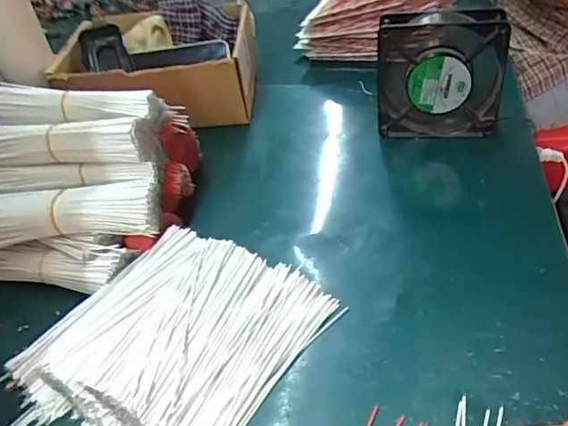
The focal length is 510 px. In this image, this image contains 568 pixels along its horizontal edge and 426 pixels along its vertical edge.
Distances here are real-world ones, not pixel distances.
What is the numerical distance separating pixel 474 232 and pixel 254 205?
0.20m

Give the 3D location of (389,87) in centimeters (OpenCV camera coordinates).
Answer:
(11.2, -13.3, 53.5)

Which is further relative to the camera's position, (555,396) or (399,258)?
(399,258)

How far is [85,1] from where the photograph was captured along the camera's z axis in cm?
110.7

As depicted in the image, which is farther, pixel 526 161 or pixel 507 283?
pixel 526 161

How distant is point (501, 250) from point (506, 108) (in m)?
0.17

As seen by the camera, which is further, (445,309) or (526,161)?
(526,161)

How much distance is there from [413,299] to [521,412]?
0.337 feet

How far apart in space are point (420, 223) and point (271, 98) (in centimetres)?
30.1

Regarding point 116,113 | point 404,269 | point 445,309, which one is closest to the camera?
point 445,309

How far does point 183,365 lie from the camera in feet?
1.06

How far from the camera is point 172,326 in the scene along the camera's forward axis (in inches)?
13.37

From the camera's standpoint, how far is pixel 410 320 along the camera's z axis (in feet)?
1.15

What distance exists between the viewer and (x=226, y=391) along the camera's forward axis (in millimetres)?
316

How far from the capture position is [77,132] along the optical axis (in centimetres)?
41.9

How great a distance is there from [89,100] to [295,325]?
0.876 ft

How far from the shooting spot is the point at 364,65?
0.70 metres

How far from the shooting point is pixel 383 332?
0.35m

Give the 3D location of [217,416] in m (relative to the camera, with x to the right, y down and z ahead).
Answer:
(-0.040, 0.122, 0.306)

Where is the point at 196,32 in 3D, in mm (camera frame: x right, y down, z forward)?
(-113, -234, 662)

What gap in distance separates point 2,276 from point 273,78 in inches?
16.63

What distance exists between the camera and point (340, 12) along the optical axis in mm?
668

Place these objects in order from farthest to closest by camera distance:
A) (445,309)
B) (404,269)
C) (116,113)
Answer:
(116,113) → (404,269) → (445,309)
